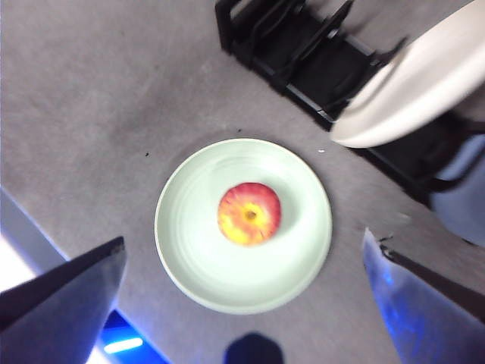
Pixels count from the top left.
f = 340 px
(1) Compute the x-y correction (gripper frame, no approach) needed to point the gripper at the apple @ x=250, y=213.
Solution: Move 0.3 cm right and 8.5 cm down.
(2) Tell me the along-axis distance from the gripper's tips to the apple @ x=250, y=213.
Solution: 19.8 cm from the fingertips.
